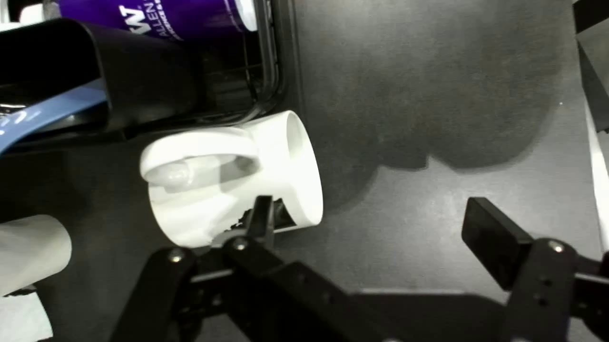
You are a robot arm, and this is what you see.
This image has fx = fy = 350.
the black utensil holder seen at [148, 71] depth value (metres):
0.198
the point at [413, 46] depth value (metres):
0.277
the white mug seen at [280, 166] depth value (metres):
0.206
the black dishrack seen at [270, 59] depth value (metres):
0.186
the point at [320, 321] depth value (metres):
0.076
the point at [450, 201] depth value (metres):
0.281
